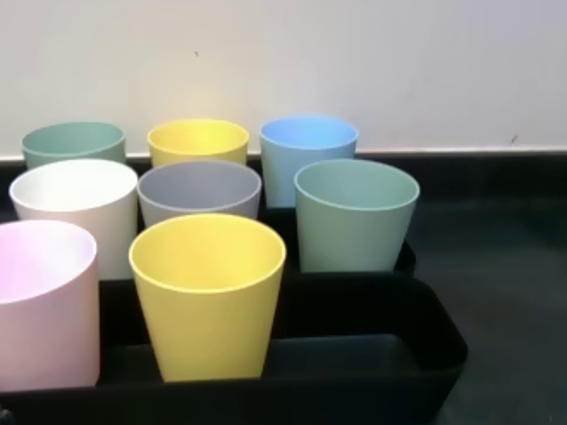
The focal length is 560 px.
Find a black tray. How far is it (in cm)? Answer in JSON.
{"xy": [370, 348], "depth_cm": 33.6}
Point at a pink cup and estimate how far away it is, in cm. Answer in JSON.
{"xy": [14, 272], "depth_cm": 29.5}
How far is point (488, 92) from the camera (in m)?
0.464
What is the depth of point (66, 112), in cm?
46.1
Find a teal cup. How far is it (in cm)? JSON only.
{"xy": [358, 195], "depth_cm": 36.1}
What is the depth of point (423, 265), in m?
0.421
